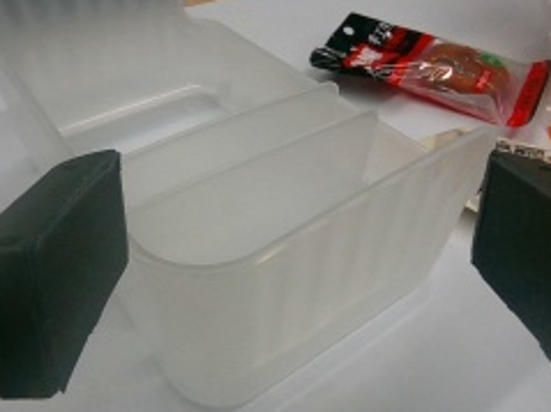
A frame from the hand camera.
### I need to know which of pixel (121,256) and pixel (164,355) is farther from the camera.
Pixel (164,355).

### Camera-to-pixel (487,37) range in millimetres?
438 mm.

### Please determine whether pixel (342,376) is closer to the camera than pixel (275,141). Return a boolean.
True

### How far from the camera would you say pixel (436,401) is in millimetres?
188 mm.

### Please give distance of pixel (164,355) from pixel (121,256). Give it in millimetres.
74 mm.

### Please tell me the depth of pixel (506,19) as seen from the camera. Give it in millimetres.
472 mm.

